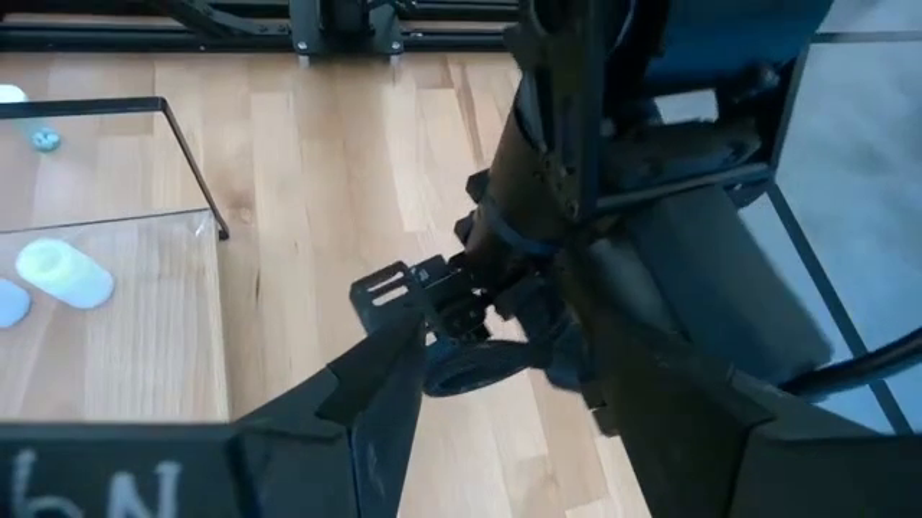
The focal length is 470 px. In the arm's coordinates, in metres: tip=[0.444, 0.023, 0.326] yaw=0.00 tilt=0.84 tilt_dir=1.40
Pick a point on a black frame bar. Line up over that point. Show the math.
Black frame bar: pixel (126, 105)
Spot straight below the gripper: (400, 448)
Error right in the picture ≈ -0.192 m
Error up in the picture ≈ 0.174 m
Picture right, in the arm's axes = (cos(yaw), sin(yaw)) = (cos(0.00), sin(0.00)) = (1.000, 0.000)
Picture up, in the arm's axes = (-sin(yaw), cos(yaw)) = (0.000, 1.000)
Move = error right × picture right + error up × picture up = -0.192 × (1.000, 0.000) + 0.174 × (0.000, 1.000) = (-0.192, 0.174) m
Goal = tip + move = (0.444, 0.023) + (-0.192, 0.174) = (0.252, 0.197) m
Length of the move = √((-0.192)² + 0.174²) = 0.259 m
Lined up before the move (within 0.02 m)? 0.259 ≥ 0.02, so no
